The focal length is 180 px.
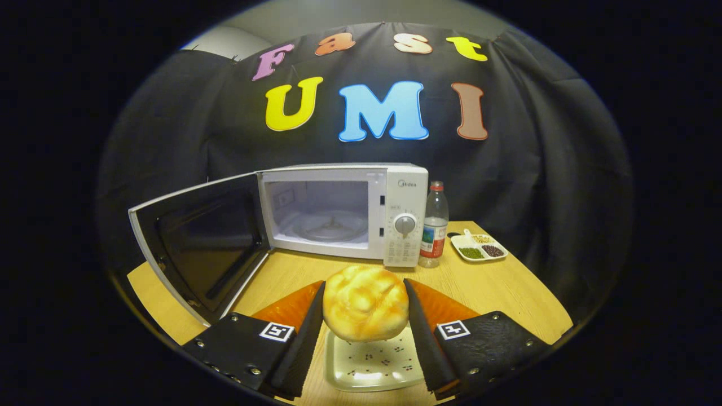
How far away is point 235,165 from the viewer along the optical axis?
2.504 ft

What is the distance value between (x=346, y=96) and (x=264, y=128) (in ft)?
1.369

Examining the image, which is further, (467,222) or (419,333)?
(467,222)

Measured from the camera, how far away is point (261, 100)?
25.46 inches

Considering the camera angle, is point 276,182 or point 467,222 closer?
point 276,182

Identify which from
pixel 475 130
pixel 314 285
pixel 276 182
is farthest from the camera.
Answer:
pixel 475 130

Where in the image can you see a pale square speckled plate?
(372, 366)

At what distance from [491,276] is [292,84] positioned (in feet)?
3.573

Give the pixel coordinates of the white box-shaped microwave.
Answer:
[344,211]

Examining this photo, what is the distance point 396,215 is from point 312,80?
775 millimetres

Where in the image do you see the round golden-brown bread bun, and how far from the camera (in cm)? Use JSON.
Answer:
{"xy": [365, 303], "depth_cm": 10.3}

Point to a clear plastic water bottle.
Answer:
(434, 225)

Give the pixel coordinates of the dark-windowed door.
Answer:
(201, 248)

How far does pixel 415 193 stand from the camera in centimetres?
33.5

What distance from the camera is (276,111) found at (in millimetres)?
661

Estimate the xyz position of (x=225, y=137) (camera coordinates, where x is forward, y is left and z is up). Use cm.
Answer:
(71.2, 77.1, 45.9)

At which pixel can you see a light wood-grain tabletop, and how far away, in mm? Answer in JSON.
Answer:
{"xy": [496, 293], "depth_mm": 269}

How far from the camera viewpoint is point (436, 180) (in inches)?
26.19

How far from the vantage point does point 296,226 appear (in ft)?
1.695

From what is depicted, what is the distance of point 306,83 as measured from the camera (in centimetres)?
60.6

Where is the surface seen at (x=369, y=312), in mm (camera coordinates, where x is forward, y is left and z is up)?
(100, -2, -73)

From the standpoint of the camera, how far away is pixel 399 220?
1.155 feet

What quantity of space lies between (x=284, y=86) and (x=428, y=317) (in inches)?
39.75
